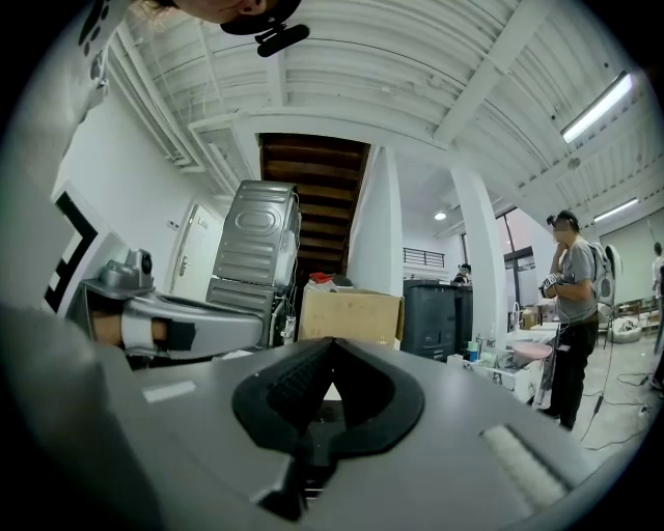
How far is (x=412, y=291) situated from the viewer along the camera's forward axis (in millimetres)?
1186

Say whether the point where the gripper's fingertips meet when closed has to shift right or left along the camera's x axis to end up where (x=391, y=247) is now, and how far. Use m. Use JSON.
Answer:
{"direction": "right", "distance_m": 0.412}

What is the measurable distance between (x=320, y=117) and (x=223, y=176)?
5.492 feet

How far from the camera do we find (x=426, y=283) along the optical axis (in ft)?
3.797

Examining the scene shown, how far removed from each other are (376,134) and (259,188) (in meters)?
1.189

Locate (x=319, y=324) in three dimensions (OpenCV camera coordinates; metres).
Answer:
(-0.083, 0.297, 0.736)

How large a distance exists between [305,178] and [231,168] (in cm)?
113.2

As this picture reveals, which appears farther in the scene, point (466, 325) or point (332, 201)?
point (332, 201)

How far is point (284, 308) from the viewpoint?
110.1 centimetres

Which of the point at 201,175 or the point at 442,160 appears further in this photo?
the point at 201,175

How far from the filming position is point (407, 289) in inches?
48.65

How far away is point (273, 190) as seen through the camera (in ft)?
3.740

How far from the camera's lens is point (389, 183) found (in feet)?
4.096

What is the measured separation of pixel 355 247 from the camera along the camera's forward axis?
7.845 feet

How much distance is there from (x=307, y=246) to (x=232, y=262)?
1565 millimetres

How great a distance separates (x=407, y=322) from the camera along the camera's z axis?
117.9 centimetres

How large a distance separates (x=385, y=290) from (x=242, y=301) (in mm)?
999

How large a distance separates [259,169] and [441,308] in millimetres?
2482

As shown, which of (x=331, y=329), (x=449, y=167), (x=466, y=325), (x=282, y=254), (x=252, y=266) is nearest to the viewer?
(x=331, y=329)

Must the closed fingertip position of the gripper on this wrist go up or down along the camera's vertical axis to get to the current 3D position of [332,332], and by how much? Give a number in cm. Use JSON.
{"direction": "down", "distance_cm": 28.8}

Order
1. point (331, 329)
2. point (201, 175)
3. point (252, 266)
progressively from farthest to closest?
point (201, 175), point (252, 266), point (331, 329)

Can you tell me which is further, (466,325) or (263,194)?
(466,325)

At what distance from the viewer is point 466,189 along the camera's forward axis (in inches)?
48.85

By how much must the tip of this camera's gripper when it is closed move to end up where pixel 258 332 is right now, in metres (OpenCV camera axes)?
(-0.061, 0.008, 0.017)

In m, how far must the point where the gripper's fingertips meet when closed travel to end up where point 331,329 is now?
0.689

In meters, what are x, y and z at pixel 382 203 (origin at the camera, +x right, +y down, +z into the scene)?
(0.429, -0.553, 1.376)

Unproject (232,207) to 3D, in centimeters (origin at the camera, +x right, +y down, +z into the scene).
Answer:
(-80.8, -43.5, 106.7)
